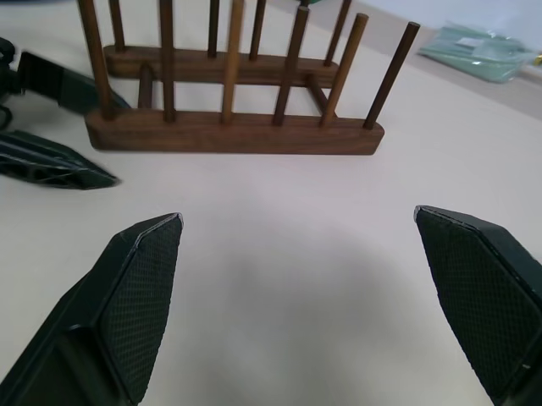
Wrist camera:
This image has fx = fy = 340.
[request] How far back from the lens is the rack at 234,127, in cm? Digits only.
[reply] 22.9
[request] What's the distance from my viewpoint to point 238,28, in cm? Digits only.
[reply] 18.9
[request] From where this photo was taken, how far away is point 107,371, in cm? Digits only.
[reply] 6.1
[request] Is it the case that point 367,364 lies farther from the camera than point 274,287?
[reply] Nope
